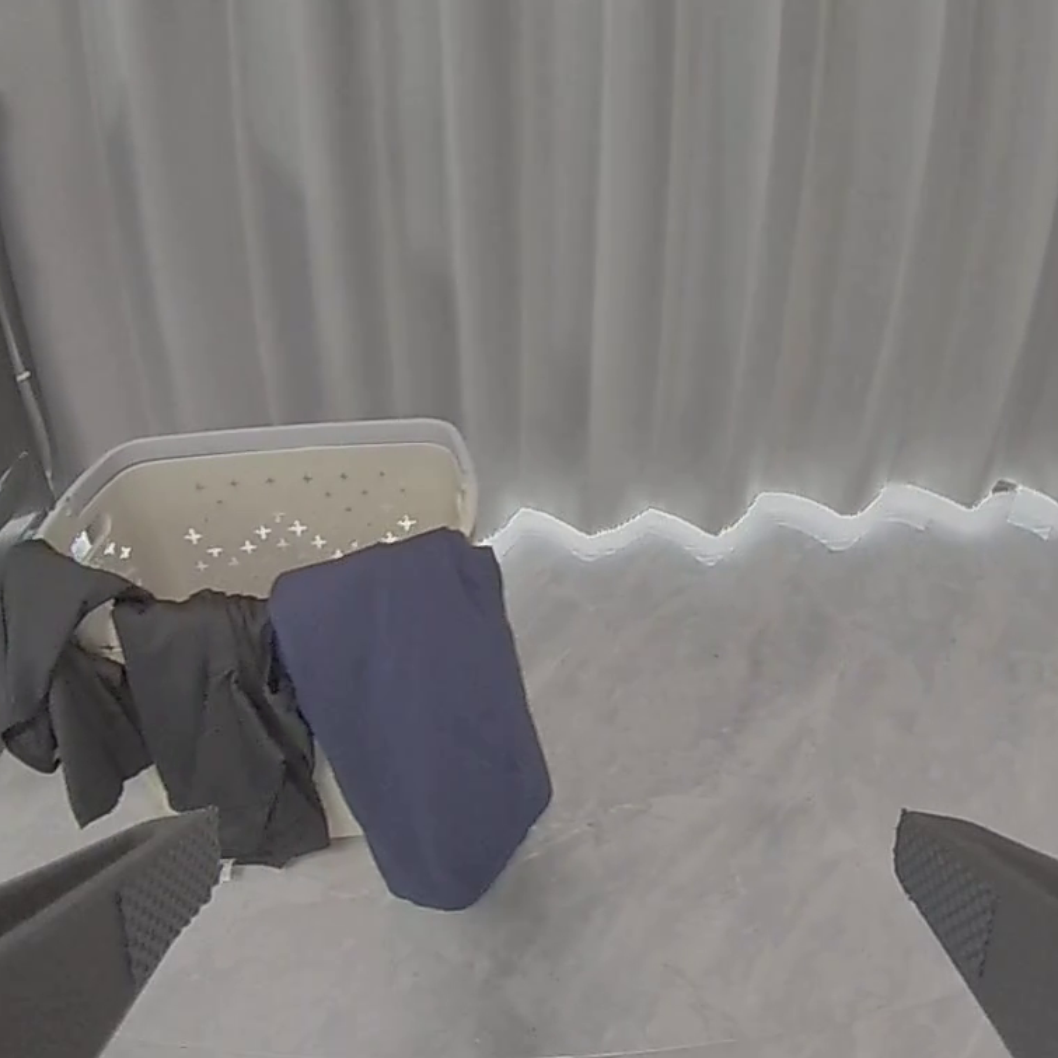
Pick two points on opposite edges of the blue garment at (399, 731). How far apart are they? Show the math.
Actual span ≈ 16.0 cm
Endpoints: (326, 753), (524, 696)
Span in the image = √((524 - 326)² + (753 - 696)²) = 206 px
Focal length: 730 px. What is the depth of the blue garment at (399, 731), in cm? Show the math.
Depth = focal length · actual span / span in the image = 730 · 16.0 / 206 = 56.7 cm
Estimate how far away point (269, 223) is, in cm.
96.9
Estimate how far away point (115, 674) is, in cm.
51.8
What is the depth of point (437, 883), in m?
0.565
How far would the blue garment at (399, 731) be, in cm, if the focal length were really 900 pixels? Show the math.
Depth = focal length · actual span / span in the image = 900 · 16.0 / 206 = 69.9 cm
